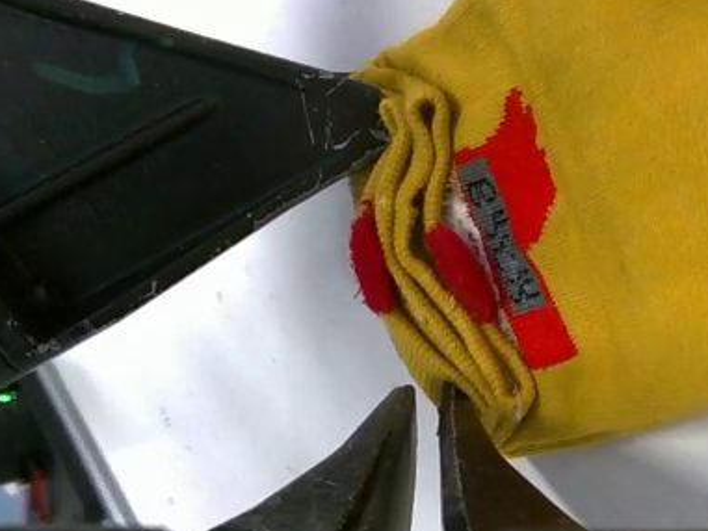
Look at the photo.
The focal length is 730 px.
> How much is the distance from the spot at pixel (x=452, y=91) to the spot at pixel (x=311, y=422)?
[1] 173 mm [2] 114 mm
[2]
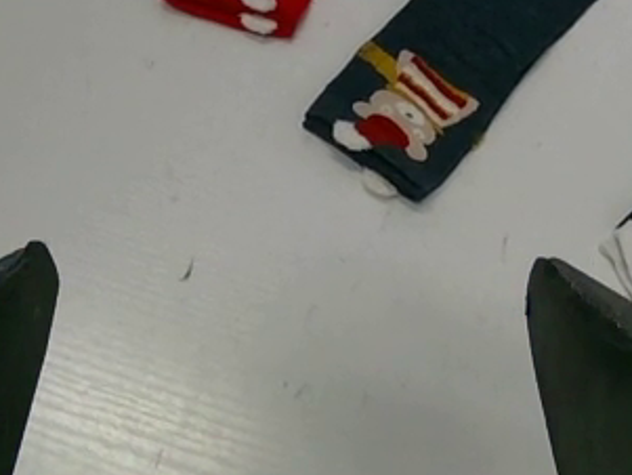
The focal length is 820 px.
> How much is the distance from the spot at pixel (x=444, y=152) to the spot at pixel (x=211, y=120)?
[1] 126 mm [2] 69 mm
[1]
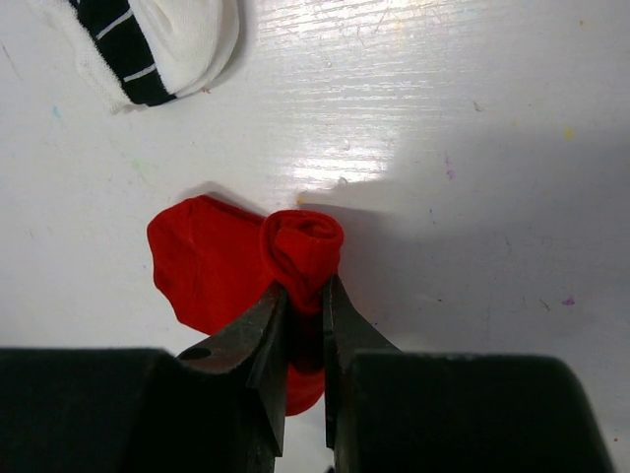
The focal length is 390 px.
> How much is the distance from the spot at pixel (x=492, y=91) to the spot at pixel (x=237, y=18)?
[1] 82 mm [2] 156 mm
[1]
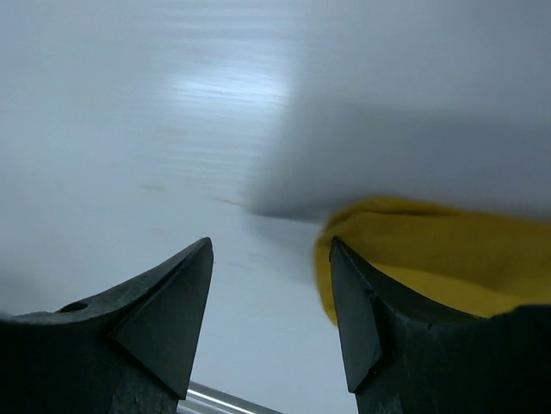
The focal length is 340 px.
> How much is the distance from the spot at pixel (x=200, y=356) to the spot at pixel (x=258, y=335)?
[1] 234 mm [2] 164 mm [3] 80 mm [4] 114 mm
[3]
